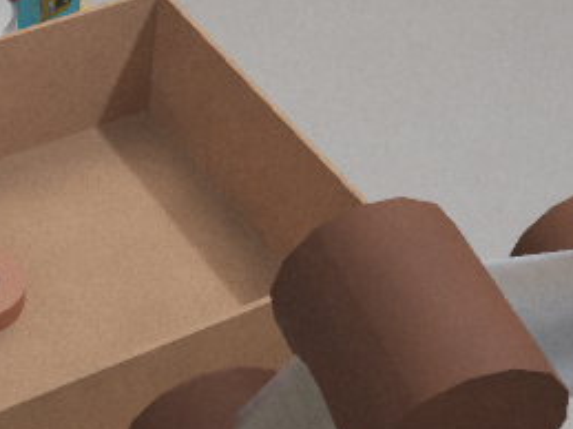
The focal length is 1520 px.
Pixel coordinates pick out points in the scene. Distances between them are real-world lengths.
Prompt: Straight-line distance, the spot at [560, 407] to the spot at [138, 275]?
Response: 47.8 cm

Prompt: What's the camera depth reading for the spot at [246, 32]?
Response: 246.5 cm

Prompt: Give me the depth of the spot at [571, 9].
Response: 261.1 cm

